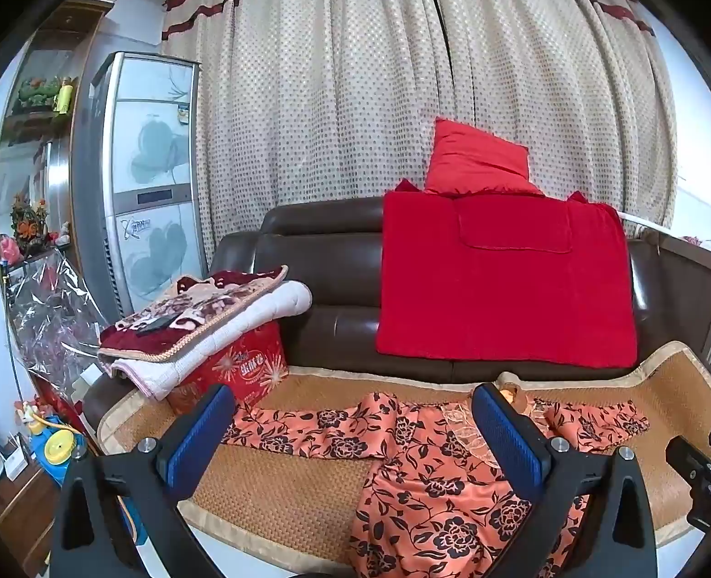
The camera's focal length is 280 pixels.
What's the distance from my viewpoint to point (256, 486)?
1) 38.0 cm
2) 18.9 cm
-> 1
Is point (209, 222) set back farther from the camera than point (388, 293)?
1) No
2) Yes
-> 2
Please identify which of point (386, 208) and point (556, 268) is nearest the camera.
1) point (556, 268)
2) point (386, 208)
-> 1
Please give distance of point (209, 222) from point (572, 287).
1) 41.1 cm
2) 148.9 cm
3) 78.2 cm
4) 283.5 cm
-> 2
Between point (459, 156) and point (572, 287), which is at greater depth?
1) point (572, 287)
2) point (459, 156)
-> 2
